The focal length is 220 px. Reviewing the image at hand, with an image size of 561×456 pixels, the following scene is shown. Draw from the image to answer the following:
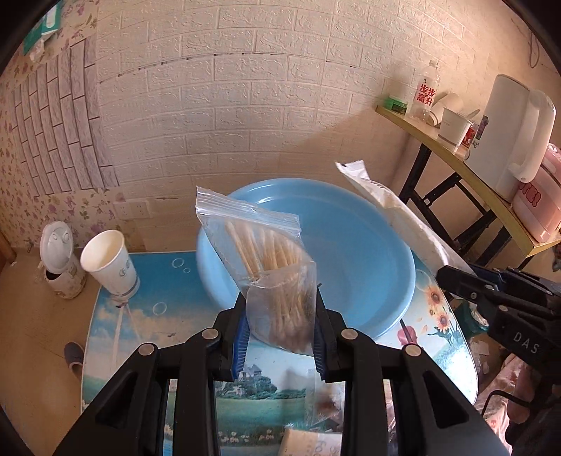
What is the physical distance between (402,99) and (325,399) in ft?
2.379

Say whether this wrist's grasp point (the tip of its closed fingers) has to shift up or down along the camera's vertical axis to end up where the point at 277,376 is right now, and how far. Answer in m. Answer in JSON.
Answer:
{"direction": "down", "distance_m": 0.122}

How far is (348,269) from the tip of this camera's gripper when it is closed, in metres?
0.212

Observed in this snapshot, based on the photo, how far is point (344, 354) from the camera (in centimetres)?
6.9

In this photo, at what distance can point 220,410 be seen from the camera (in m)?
0.172

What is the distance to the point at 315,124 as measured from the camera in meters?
0.580

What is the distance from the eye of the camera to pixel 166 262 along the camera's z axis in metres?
0.307

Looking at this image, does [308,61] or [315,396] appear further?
[308,61]

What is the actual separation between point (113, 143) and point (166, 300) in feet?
2.014

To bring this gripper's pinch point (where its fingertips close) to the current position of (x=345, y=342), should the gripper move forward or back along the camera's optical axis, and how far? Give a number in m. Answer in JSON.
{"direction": "back", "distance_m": 0.060}

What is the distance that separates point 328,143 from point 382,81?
281 millimetres

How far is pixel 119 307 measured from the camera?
0.238 metres

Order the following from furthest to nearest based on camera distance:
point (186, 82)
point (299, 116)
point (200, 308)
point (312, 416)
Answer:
1. point (299, 116)
2. point (186, 82)
3. point (200, 308)
4. point (312, 416)

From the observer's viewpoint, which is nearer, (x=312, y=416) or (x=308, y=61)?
(x=312, y=416)

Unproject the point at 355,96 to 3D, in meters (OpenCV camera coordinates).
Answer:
(0.224, -0.422, 0.515)

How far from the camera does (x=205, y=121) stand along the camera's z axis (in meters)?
0.535

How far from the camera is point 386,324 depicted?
0.166 m

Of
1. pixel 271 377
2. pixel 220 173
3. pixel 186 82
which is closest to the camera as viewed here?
pixel 271 377

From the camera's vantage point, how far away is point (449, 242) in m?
0.474

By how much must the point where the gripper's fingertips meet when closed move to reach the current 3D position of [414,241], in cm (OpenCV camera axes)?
(11.0, -3.2, 2.1)

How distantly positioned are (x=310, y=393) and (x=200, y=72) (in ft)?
2.295

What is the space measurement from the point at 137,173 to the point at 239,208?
2.349 ft

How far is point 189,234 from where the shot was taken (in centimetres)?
84.9

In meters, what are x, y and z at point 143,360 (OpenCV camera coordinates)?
(-0.048, 0.043, 0.055)

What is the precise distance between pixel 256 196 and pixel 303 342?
237mm

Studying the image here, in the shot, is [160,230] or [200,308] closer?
[200,308]

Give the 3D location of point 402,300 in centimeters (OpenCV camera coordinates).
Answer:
(12.3, 6.3, 18.5)
